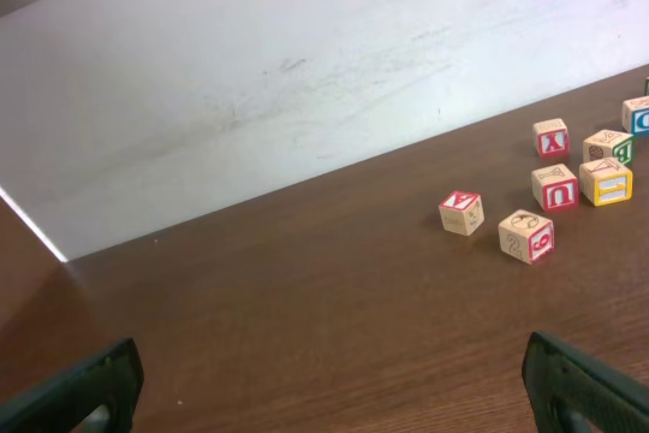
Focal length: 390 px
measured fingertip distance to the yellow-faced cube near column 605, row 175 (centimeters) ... 35.1
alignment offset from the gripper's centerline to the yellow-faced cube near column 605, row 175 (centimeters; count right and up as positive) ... [+23.8, -4.4]
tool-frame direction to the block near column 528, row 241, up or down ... down
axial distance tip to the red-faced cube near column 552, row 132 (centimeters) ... 36.4
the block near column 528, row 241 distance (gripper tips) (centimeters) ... 26.9
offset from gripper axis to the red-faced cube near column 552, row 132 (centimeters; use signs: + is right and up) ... [+24.4, -3.4]
